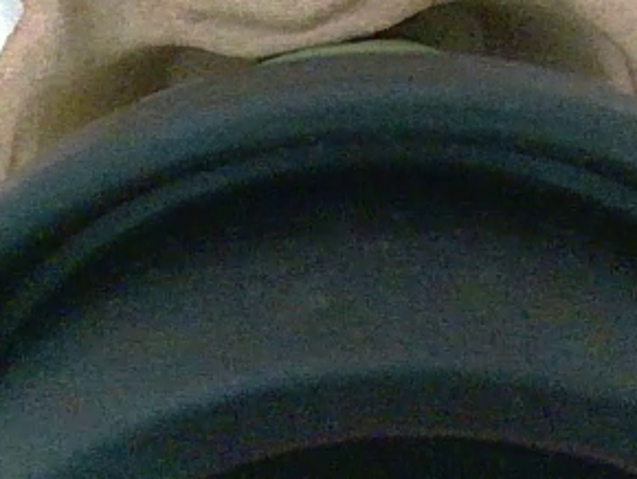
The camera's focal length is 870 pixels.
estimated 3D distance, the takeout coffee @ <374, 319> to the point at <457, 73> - 2cm
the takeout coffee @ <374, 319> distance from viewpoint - 5cm
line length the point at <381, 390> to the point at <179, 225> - 2cm
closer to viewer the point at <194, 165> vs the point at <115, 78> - The point at <194, 165>
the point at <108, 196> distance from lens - 6cm
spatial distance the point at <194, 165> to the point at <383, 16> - 8cm
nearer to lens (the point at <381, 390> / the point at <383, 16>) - The point at <381, 390>
